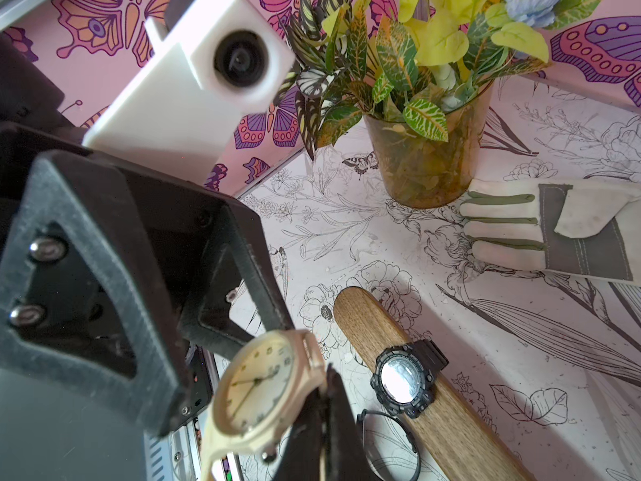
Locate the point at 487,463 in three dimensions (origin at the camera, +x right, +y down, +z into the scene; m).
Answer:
(0.126, 0.157, 0.206)

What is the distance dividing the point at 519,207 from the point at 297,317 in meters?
0.345

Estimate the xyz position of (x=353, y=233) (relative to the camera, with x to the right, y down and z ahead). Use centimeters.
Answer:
(5.5, -1.2, 45.2)

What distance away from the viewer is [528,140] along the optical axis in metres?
0.422

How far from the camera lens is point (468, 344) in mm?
319

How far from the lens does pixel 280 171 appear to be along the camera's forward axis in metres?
0.598

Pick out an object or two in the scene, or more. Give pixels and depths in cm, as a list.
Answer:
- black watch (402,380): 24.2 cm
- cream watch (261,387): 7.9 cm
- stand (364,325): 28.9 cm

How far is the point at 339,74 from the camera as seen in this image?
0.270 meters

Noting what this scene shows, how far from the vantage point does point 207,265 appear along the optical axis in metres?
0.132

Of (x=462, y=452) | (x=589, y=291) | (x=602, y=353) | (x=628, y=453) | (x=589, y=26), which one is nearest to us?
(x=462, y=452)

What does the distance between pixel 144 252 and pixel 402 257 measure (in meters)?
0.368

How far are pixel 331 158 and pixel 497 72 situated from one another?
332 mm

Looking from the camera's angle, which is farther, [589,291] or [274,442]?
[589,291]

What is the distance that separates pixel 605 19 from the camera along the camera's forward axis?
378 mm

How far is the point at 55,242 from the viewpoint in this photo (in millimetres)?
79

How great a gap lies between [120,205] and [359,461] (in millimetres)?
91

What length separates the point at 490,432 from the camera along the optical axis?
219 millimetres

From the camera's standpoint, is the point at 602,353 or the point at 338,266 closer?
the point at 602,353
